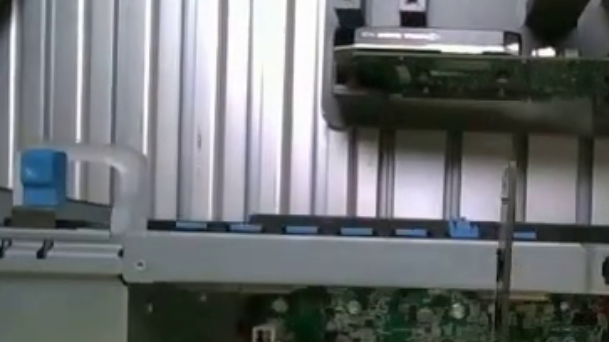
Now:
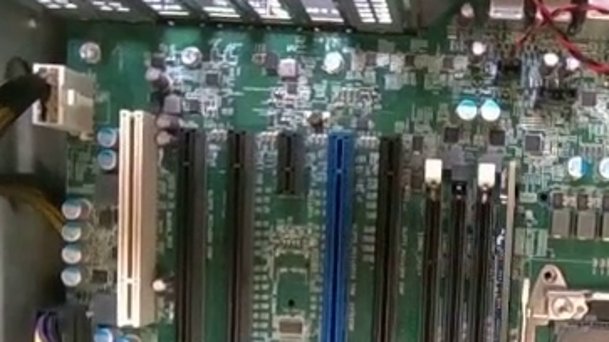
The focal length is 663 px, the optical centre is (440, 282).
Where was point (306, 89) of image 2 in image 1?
[437, 329]
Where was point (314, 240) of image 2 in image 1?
out of view
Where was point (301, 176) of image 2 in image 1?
out of view
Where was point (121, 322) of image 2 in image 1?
out of view
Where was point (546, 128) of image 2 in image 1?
out of view
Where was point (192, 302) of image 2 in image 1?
out of view
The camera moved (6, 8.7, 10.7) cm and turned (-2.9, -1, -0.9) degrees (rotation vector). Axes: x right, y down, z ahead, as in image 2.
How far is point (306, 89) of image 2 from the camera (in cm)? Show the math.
In image 1: (437, 329)
Lens distortion: small
Corrected for the turn = (437, 329) rotated by (2.9, 1, 0.9) degrees = (448, 295)
Shift in y = 295 − 89 = 206 px
Pixels from centre = 295 − 282 = 13 px
Depth = (focal length × move down − pixels from centre × move ahead) / shift = (663 × 8.7 − 13 × 10.7) / 206 = (5768.1 − 139.1) / 206 = 5629 / 206 = 27.3 cm
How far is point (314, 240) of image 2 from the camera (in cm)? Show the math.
In image 1: out of view, so can't triangulate
Depth by eye ≈ 27.5 cm
